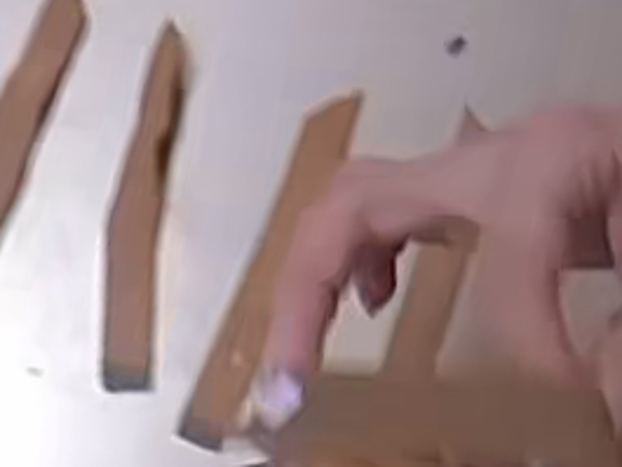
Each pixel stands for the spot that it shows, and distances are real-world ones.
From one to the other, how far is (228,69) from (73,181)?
0.214 ft

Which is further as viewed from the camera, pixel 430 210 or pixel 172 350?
pixel 172 350

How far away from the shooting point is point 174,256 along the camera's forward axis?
451mm

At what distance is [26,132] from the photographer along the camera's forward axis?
18.16 inches

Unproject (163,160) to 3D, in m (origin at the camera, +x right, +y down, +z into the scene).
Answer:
(-0.048, -0.024, 0.455)

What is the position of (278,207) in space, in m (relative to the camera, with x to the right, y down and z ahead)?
(-0.011, -0.009, 0.454)

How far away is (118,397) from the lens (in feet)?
1.443

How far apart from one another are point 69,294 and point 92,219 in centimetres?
2.6

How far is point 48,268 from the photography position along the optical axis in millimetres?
448

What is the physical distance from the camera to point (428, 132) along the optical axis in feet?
1.549

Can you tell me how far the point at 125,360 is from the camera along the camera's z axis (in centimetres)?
44.1

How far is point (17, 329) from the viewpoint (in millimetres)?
443

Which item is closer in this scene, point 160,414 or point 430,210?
point 430,210

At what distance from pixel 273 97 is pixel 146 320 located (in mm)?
89

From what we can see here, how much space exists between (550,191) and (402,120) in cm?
17.5

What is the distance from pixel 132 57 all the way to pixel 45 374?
11.2cm

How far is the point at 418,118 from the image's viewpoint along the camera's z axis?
47.3 cm

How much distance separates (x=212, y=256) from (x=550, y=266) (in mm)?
180

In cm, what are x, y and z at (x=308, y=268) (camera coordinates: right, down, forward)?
(0.0, 0.8, 30.5)

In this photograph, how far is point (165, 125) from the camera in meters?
0.458
